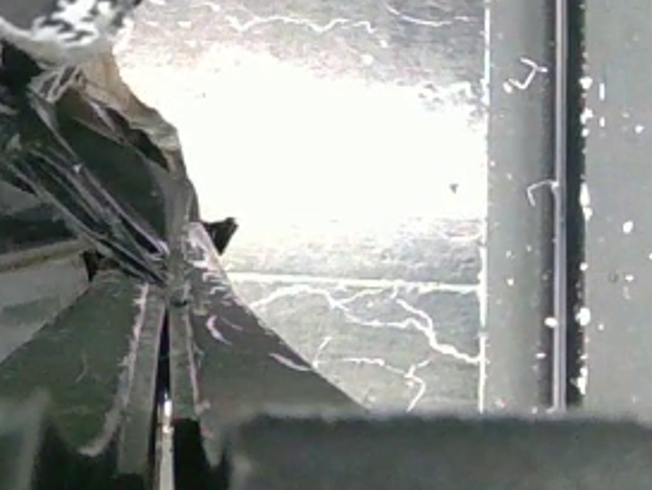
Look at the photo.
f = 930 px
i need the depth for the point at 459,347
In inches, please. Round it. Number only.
16
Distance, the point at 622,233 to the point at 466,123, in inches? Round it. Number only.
3
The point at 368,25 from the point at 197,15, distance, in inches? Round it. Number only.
3
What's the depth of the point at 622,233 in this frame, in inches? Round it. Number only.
17
